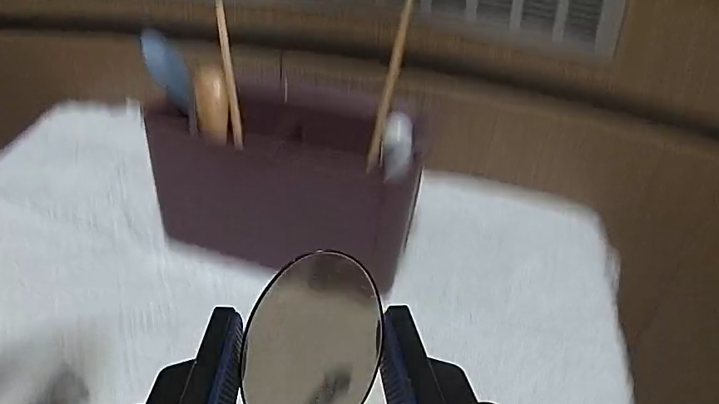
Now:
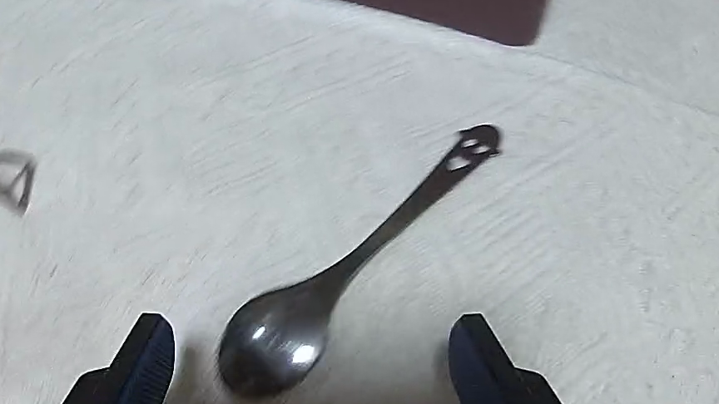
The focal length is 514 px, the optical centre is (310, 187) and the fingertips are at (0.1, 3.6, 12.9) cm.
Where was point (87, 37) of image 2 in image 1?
[62, 287]
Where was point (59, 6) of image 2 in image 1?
[35, 249]
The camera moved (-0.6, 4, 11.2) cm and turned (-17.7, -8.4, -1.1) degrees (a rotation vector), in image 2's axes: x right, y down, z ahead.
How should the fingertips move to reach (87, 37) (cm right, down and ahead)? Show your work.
Match in image 1: (62, 287)
Lens distortion: too large to triangulate
Estimated depth ≈ 24.8 cm
Right of the camera ≈ -11.9 cm
Down from the camera ≈ -8.0 cm
Offset = (right, down, depth) − fingertips = (-11.9, -8.0, 24.8) − (0.1, 3.6, 12.9) = (-12.0, -11.6, 11.9) cm
Is that point where the fingertips would close? no
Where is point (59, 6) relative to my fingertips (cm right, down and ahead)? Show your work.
Match in image 1: (35, 249)
Lens distortion: too large to triangulate
Estimated depth ≈ 27.4 cm
Right of the camera ≈ -15.4 cm
Down from the camera ≈ -11.1 cm
Offset = (right, down, depth) − fingertips = (-15.4, -11.1, 27.4) − (0.1, 3.6, 12.9) = (-15.5, -14.7, 14.5) cm
Is that point where the fingertips would close? no
